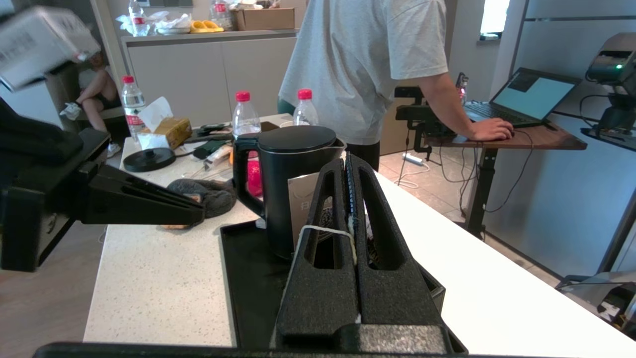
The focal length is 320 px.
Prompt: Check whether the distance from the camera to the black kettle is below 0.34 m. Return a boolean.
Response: false

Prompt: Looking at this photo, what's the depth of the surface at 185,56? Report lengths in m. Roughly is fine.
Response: 1.9 m

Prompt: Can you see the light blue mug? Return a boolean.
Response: false

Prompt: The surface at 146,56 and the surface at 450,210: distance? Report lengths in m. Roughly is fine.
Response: 2.1 m

